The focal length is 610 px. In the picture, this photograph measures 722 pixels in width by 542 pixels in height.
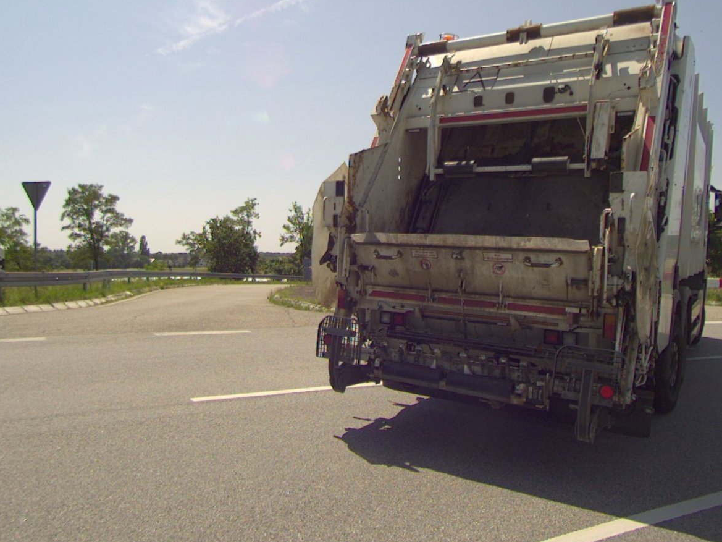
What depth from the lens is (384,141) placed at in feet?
19.1

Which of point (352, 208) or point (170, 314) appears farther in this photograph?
point (170, 314)

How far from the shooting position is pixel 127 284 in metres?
22.3

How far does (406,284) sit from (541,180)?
1.71 meters

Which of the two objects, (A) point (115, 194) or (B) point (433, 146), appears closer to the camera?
(B) point (433, 146)

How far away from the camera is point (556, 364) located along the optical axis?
160 inches

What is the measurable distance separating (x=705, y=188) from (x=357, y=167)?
7065 millimetres

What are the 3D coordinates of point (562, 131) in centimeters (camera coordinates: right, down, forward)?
(178, -120, 558)

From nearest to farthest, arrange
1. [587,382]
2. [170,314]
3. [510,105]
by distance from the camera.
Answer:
1. [587,382]
2. [510,105]
3. [170,314]

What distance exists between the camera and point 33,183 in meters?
14.9

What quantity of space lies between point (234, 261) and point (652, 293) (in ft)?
177

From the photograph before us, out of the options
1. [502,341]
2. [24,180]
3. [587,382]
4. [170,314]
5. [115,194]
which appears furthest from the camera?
[115,194]

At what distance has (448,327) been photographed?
16.1 feet

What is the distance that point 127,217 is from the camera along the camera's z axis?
40.2 metres

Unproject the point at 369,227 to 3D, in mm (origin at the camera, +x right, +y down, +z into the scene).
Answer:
(67, -390, 5639)

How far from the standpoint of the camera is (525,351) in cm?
469

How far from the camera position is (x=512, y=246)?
4.28 m

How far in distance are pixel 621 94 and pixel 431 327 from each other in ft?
7.15

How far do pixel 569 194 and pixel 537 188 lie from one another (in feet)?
0.92

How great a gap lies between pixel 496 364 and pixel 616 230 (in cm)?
157

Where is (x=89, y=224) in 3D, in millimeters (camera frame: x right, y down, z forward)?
(-17894, -2955, 38572)

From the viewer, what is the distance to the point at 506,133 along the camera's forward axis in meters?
6.09

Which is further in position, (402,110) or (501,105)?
(402,110)
